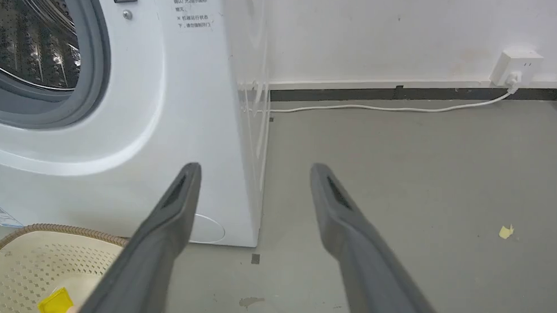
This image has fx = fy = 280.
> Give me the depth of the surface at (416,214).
Somewhere near 63.5 centimetres.
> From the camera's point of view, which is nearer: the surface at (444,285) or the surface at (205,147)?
The surface at (205,147) is closer to the camera.
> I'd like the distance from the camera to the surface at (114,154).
The depth is 38.4 centimetres.
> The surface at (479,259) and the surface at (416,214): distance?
I get 13.4 centimetres.
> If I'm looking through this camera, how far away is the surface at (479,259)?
The depth is 56.1 centimetres.
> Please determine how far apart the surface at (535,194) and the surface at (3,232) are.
~125.3 centimetres
